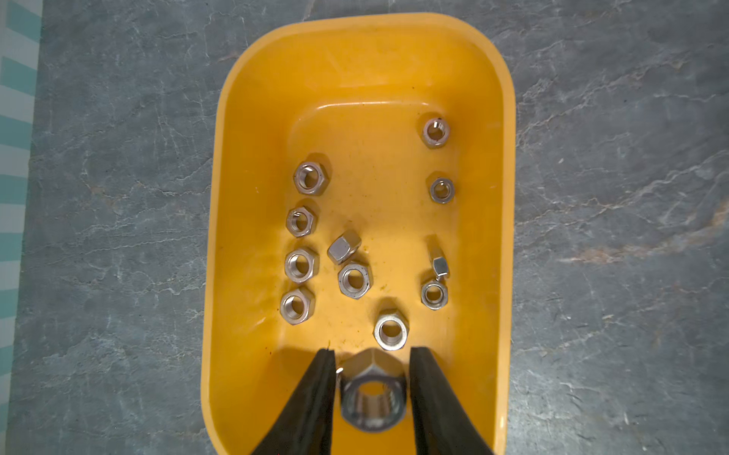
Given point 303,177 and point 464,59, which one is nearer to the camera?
point 464,59

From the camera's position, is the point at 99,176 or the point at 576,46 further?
the point at 99,176

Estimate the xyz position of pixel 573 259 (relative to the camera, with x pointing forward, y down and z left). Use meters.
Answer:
(0.176, 0.025, -0.142)

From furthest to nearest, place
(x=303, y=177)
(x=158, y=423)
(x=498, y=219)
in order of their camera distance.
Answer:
(x=158, y=423) → (x=303, y=177) → (x=498, y=219)

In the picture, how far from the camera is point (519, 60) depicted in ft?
0.609

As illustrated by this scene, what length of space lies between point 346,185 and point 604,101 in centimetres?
19.0

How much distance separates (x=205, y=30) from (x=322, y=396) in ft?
0.964

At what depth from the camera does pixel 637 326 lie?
168 mm

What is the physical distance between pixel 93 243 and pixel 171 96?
151 mm

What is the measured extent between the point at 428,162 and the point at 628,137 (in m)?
0.133

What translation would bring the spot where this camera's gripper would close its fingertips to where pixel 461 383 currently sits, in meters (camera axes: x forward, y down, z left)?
(0.071, 0.050, -0.061)

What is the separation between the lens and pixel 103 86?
0.247 meters

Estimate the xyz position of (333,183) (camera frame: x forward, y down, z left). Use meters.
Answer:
(0.202, -0.028, 0.027)

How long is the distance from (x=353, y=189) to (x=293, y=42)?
0.316ft

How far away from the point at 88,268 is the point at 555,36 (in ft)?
1.441

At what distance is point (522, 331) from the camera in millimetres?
179

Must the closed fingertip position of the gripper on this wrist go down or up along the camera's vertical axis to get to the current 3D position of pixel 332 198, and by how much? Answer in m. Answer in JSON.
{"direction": "up", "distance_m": 0.067}

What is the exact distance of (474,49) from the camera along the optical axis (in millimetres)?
136

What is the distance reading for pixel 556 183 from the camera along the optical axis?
17.9cm

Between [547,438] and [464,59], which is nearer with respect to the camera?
[464,59]

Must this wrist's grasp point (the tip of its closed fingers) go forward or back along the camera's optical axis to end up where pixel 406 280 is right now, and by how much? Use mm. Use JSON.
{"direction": "forward", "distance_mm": 96}

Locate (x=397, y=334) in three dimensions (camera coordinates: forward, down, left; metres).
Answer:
(0.188, 0.079, -0.022)

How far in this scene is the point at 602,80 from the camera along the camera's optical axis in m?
0.176

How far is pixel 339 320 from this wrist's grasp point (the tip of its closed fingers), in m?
0.108

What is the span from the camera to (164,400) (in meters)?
0.225

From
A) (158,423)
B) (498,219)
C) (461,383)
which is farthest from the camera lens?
(158,423)

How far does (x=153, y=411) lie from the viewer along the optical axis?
0.742ft
